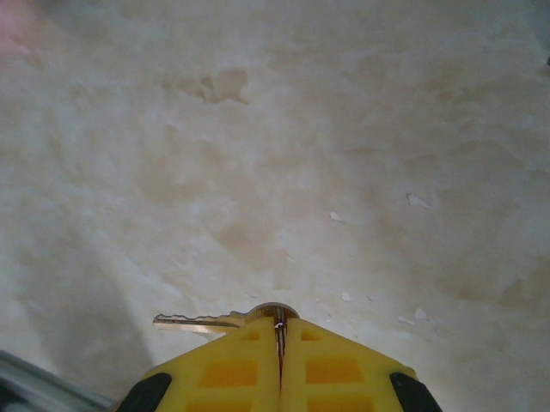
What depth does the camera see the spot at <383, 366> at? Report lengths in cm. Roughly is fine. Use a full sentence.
Measured from the camera, the spot at <383, 366> is 7 cm away.
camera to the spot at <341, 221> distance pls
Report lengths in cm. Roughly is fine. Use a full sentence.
As far as I can tell, the spot at <341, 221> is 23 cm from the camera.
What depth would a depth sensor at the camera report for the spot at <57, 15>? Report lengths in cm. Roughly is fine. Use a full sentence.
The depth of the spot at <57, 15> is 31 cm.
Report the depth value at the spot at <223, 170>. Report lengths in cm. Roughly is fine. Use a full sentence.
The z-distance from the camera to the spot at <223, 170> is 26 cm.
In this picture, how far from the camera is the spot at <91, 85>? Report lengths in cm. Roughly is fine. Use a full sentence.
The spot at <91, 85> appears at a camera distance of 30 cm.
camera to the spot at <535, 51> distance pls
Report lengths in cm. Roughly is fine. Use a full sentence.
The spot at <535, 51> sits 19 cm from the camera.
